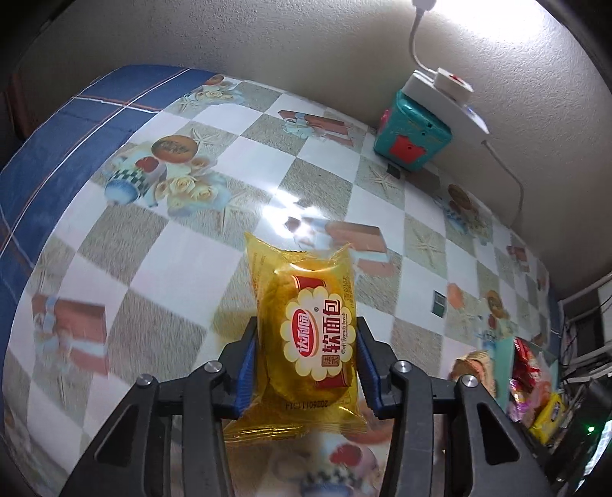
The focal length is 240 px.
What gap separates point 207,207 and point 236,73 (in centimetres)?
27.3

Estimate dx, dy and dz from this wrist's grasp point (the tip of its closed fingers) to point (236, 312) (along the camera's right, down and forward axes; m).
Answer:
(-0.046, -0.001, 0.022)

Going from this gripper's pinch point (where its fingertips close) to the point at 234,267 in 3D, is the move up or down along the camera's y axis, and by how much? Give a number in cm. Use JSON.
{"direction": "up", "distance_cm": 3.2}

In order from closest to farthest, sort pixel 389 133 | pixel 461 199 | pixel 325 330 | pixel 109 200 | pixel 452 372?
pixel 325 330
pixel 109 200
pixel 452 372
pixel 389 133
pixel 461 199

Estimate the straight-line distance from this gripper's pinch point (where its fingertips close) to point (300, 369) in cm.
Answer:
4.3

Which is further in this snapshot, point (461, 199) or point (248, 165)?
point (461, 199)

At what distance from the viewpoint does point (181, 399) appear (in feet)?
0.204

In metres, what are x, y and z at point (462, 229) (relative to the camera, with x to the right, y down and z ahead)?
(0.226, -0.047, 0.278)

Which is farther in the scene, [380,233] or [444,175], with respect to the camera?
[444,175]

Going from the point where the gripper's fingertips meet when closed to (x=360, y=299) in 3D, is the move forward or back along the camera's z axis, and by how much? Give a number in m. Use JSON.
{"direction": "forward", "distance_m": 0.054}

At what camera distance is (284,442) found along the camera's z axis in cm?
12.4

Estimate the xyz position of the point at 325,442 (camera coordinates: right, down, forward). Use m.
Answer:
(0.015, 0.128, 0.130)

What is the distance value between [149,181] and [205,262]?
100 mm

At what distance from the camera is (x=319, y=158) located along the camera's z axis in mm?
239

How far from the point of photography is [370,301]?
18.6 cm

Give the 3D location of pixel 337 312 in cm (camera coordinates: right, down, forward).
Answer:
(1.5, 2.3, 10.4)

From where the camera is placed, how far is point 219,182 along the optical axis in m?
0.189

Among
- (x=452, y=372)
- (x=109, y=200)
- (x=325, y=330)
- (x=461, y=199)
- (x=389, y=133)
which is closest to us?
(x=325, y=330)

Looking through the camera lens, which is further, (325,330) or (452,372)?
(452,372)

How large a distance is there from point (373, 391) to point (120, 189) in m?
0.236

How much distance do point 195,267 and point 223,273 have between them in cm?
2.2

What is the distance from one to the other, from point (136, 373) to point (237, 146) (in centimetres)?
22.1

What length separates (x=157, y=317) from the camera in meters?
0.133

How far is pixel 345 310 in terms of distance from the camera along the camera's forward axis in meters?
0.106

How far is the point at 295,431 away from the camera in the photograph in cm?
9.3

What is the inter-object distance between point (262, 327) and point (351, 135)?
283mm

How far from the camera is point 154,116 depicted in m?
0.200
